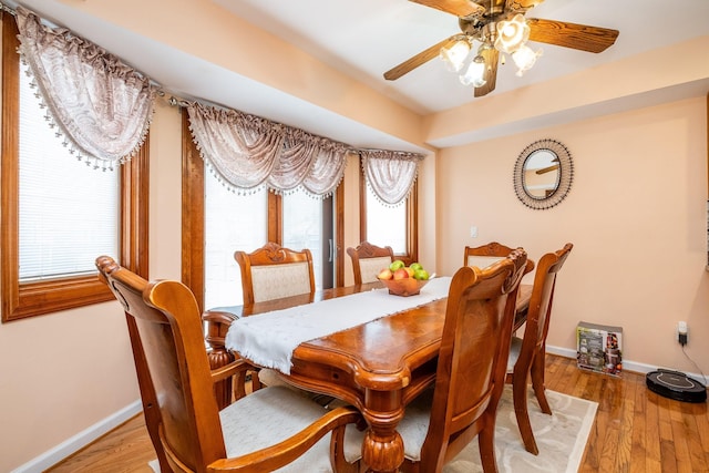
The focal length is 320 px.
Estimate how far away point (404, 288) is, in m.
1.858
